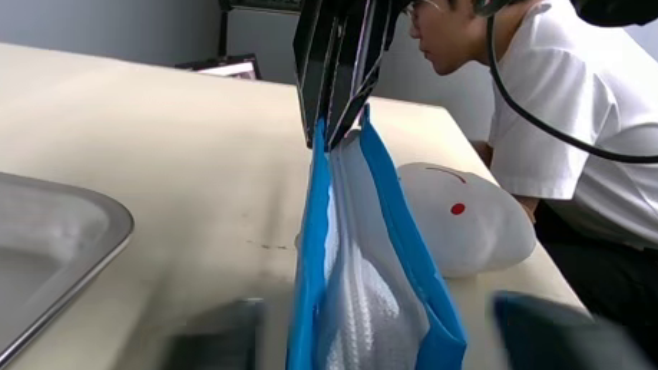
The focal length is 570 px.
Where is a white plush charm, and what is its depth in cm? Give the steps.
Location: (475, 228)
Edges: (450, 169), (494, 270)
Span in the image = √((494 − 450)² + (270 − 169)²) = 110 px
Real span ≈ 5.4 cm
Distance from the camera = focal length × real span ÷ span in the image = 570 × 5.4 ÷ 110 = 28.0 cm
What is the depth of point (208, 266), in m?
0.256
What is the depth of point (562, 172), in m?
0.841
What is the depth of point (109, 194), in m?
0.316
